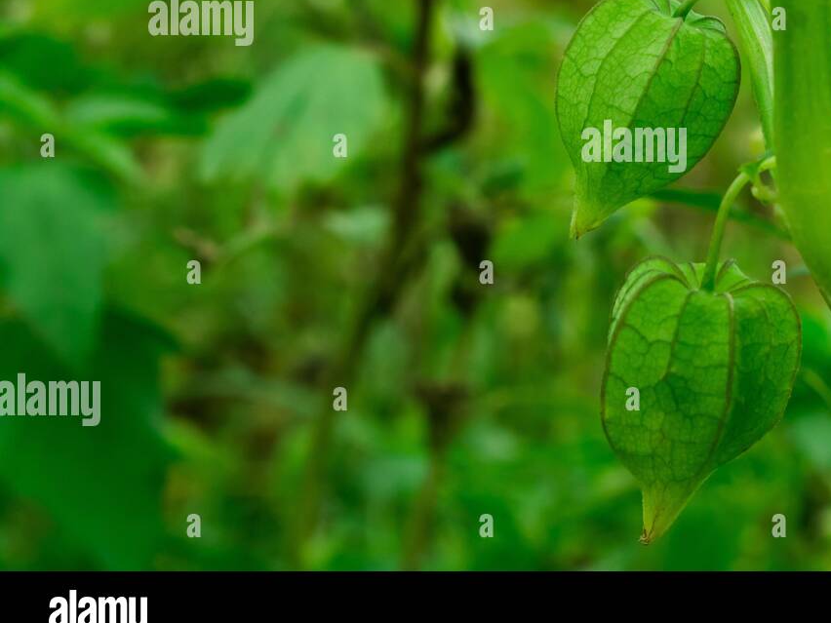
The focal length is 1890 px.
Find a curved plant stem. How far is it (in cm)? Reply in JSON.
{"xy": [726, 214], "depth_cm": 20.1}
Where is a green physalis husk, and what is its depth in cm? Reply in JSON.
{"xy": [692, 376], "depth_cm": 20.2}
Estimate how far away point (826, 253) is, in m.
0.199
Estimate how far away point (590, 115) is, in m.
0.208
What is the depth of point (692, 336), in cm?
20.2
